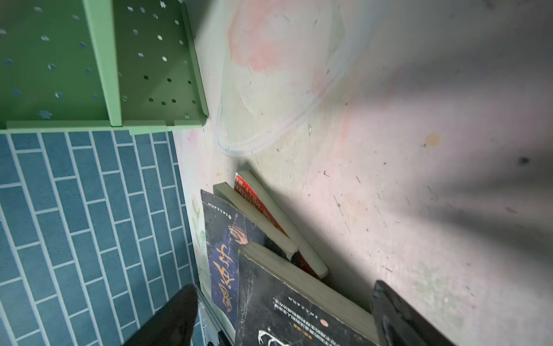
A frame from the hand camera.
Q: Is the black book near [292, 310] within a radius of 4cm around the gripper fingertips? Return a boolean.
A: false
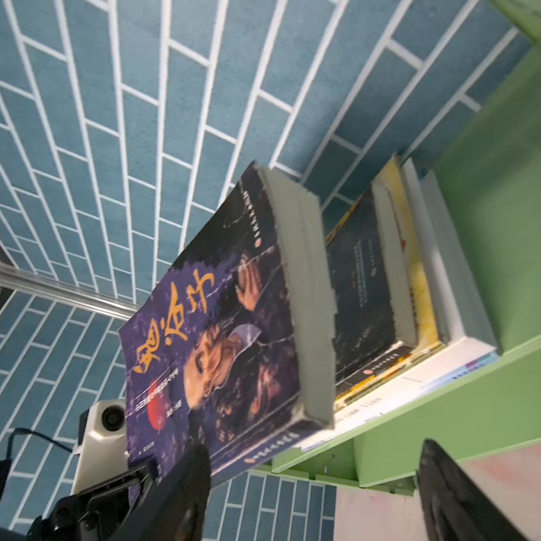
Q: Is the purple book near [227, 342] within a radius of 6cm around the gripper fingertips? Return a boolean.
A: false
